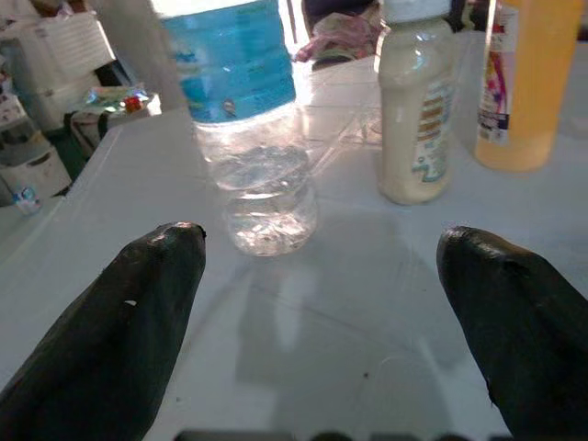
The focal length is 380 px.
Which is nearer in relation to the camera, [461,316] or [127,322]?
[127,322]

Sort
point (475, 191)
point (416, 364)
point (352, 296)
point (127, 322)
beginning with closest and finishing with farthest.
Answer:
point (127, 322) < point (416, 364) < point (352, 296) < point (475, 191)

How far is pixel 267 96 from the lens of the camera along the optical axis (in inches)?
7.42

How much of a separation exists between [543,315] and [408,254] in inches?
6.48

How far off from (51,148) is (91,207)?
1157 mm

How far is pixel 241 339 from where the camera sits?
19.6 cm

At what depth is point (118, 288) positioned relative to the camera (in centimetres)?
6.5

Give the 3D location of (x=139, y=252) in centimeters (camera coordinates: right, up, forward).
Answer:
(-3.2, -0.7, 7.5)

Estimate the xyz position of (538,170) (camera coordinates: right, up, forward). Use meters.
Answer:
(0.180, 0.036, 0.276)

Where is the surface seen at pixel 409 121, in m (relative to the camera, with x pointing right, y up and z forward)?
(0.069, 0.060, 0.229)

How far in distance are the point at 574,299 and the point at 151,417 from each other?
0.261 ft

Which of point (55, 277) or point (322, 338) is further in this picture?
point (55, 277)

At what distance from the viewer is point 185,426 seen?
16.2 cm

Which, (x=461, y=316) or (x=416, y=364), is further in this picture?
(x=416, y=364)

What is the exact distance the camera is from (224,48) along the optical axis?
0.170 metres

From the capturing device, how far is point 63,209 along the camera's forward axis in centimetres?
40.3

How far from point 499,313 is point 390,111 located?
18.0 centimetres

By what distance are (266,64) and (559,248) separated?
0.612ft

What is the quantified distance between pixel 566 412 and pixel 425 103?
0.639 feet

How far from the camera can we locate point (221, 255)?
0.262 metres

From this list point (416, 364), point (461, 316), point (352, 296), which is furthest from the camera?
point (352, 296)

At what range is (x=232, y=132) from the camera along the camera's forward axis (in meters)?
0.191

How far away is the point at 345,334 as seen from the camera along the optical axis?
0.186m
